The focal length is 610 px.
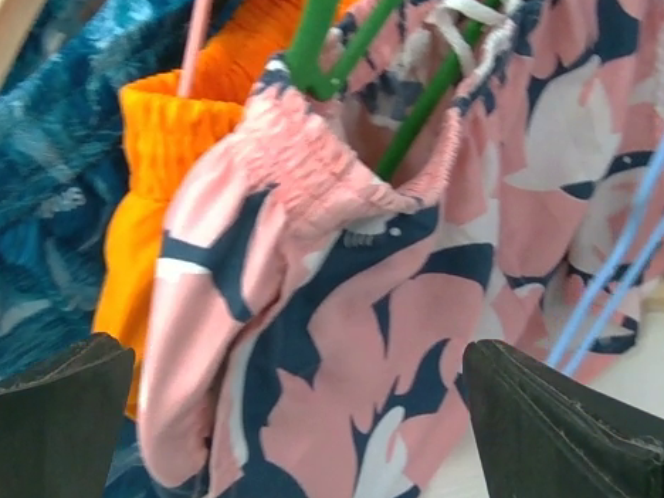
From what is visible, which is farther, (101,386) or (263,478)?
(263,478)

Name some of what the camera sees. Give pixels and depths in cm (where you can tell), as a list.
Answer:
- green hanger (334, 2)
- empty blue hanger (653, 175)
- pink shorts (345, 314): 24.5 cm

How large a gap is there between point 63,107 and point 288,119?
11.7cm

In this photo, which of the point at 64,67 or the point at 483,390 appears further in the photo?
the point at 64,67

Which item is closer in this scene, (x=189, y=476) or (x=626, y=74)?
(x=189, y=476)

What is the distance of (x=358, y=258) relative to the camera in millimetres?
237

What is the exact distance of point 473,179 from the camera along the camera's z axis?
0.887 feet

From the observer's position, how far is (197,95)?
0.819 ft

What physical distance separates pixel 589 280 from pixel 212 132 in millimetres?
386

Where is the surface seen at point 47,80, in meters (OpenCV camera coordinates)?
(-0.111, -0.066, 0.235)

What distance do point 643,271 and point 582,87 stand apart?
0.226 metres

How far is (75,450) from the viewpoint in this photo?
110 mm

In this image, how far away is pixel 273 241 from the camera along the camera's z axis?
177mm

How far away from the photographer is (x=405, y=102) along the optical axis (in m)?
0.257

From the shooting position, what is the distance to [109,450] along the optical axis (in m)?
0.130

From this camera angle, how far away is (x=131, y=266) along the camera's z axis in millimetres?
230

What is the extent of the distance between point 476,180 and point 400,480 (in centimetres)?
16.9

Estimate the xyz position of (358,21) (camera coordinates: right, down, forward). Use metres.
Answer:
(0.009, -0.084, 0.230)
